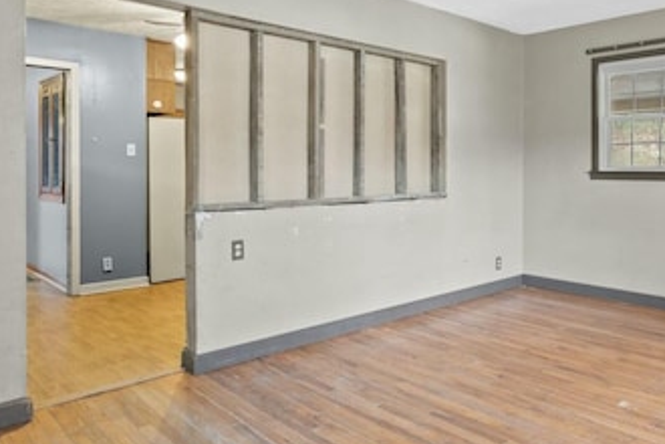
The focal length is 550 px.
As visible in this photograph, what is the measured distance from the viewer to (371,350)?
404cm

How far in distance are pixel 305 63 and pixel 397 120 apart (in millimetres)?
1032

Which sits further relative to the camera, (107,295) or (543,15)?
(107,295)

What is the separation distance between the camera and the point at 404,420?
9.62 ft

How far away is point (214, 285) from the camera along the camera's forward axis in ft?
12.5

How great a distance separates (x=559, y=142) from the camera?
5335 millimetres

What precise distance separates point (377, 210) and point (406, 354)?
124cm

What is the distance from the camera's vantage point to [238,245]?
3896 millimetres

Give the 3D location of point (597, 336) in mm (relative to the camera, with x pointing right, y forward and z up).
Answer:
(2042, 3998, -877)

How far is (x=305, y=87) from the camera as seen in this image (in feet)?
13.6

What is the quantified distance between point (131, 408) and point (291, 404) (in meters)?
0.83

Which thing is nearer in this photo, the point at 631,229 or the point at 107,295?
the point at 631,229

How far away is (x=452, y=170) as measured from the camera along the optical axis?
202 inches

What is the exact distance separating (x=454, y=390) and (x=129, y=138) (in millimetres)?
4524

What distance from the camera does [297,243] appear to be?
4.16m

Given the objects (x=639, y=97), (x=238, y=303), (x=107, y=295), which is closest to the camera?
(x=238, y=303)

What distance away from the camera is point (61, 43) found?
229 inches

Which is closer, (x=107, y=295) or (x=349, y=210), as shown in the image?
(x=349, y=210)

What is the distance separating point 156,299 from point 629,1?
5.20 metres

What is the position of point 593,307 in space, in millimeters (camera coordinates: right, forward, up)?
(2408, 4770, -793)

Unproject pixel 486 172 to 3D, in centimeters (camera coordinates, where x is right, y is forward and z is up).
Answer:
(160, 541, 51)

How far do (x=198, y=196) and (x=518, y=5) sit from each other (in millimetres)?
3127

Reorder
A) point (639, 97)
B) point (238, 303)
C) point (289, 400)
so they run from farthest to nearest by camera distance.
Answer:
point (639, 97)
point (238, 303)
point (289, 400)
